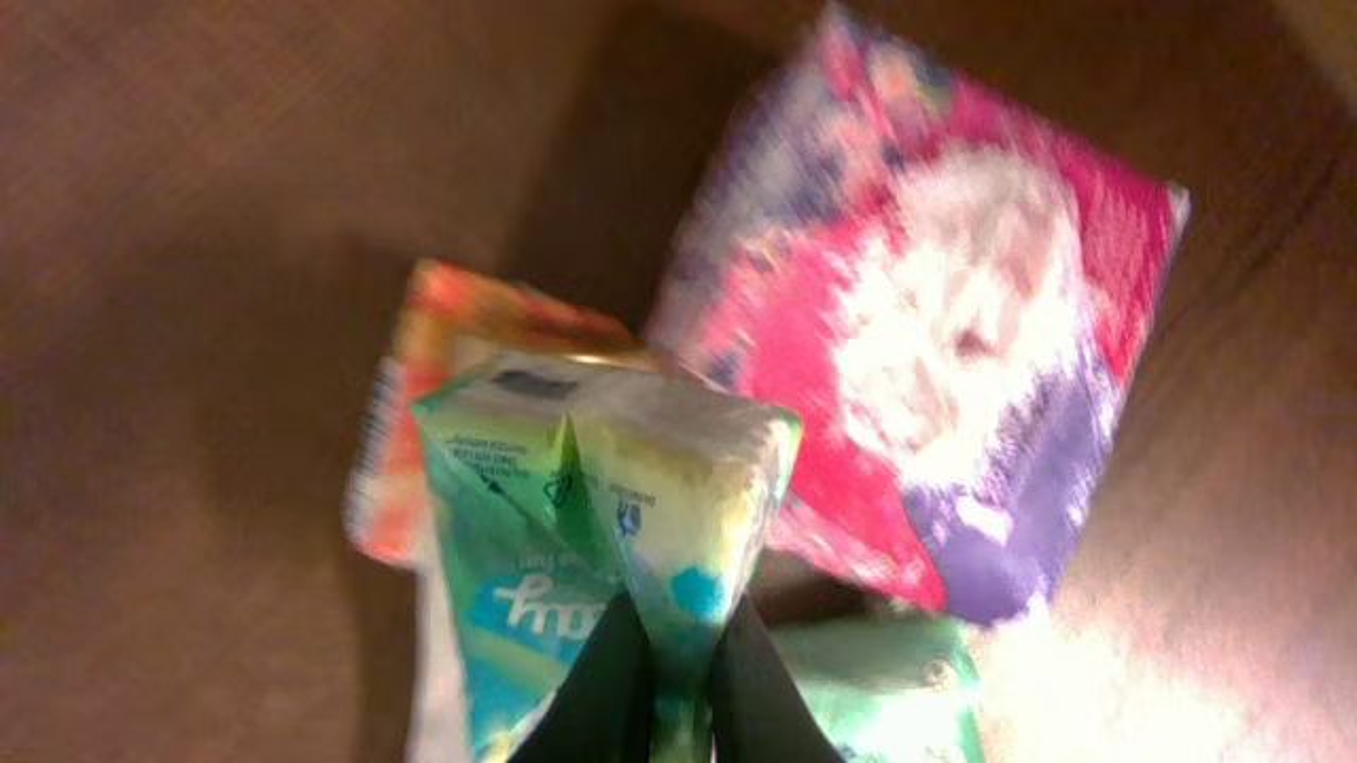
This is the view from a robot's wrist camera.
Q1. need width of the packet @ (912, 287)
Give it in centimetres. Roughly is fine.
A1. ~13 centimetres

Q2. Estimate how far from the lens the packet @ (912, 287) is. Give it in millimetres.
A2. ~160 millimetres

